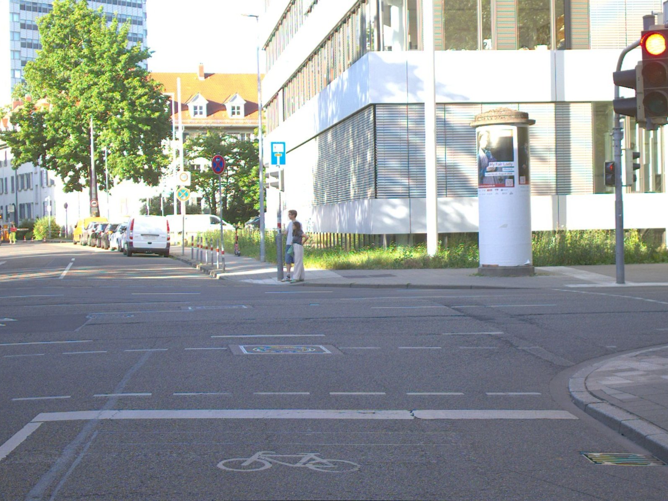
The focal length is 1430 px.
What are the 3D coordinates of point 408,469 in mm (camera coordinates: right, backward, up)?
(470, -9040, -1377)

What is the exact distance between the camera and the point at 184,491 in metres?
8.20

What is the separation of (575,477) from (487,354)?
7513 millimetres

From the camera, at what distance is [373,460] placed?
31.0ft

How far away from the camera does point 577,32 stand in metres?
49.6

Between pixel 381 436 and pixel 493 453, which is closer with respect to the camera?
pixel 493 453

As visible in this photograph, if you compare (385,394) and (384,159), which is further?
(384,159)

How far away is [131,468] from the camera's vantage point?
354 inches

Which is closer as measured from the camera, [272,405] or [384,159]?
[272,405]

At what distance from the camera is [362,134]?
5320cm

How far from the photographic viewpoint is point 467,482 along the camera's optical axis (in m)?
8.64

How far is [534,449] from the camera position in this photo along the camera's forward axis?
10.1 meters

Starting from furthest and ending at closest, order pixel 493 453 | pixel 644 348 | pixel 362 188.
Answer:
1. pixel 362 188
2. pixel 644 348
3. pixel 493 453

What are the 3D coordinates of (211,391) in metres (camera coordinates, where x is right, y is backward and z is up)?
(-1.12, -13.01, -1.27)

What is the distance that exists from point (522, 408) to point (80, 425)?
368 cm

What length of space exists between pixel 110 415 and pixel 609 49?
38742 millimetres

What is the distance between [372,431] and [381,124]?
3790 cm

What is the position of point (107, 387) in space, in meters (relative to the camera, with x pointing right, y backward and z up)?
(-2.10, -13.30, -1.27)

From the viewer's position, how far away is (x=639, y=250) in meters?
40.9

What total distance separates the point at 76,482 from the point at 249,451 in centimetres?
147

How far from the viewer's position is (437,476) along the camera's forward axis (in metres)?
8.81

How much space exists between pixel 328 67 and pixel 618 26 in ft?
63.0

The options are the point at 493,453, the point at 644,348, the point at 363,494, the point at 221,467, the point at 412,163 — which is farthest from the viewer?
the point at 412,163
